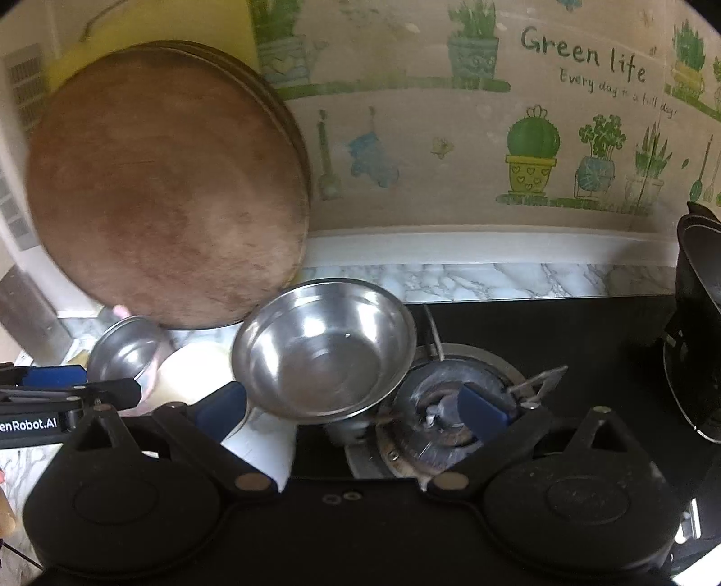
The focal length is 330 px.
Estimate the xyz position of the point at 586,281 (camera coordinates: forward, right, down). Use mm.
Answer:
(435, 366, -38)

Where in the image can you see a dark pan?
(700, 342)

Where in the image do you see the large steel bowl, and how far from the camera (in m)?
(322, 349), 0.387 m

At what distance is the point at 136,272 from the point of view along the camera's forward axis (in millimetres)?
365

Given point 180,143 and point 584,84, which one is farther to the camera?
point 584,84

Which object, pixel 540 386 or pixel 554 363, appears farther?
pixel 554 363

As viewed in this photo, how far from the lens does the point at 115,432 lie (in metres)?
0.064

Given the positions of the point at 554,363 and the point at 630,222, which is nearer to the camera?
the point at 554,363

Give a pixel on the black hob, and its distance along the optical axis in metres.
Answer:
[563, 342], 0.360 metres

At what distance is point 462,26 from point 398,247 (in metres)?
0.323

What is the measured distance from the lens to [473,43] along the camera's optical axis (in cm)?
27.7

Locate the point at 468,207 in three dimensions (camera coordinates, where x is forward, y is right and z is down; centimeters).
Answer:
(43.7, 16.0, -13.8)

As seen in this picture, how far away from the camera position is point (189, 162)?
269 millimetres

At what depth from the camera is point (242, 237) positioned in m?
0.342

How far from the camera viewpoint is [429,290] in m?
0.459

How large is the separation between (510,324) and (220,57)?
1.408 ft

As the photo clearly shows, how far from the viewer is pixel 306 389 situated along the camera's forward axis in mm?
358

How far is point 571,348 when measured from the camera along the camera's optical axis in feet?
1.157

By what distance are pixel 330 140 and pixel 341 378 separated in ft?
0.942

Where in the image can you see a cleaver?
(27,310)

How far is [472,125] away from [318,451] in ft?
1.350

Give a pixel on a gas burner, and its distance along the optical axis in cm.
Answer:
(445, 405), 28.7 cm
